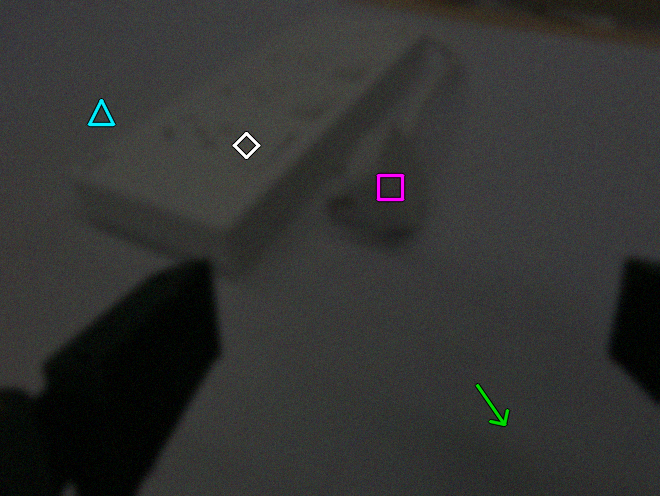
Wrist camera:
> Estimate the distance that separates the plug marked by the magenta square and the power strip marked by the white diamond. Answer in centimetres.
Roughly 7.0 cm.
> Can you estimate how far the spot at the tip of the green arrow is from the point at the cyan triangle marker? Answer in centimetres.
My estimate is 27.8 cm.
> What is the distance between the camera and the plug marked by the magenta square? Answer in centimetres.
17.2 cm or so.
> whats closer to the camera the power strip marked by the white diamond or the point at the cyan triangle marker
Pretty sure it's the power strip marked by the white diamond.
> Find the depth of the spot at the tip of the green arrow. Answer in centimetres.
About 12.9 cm from the camera.
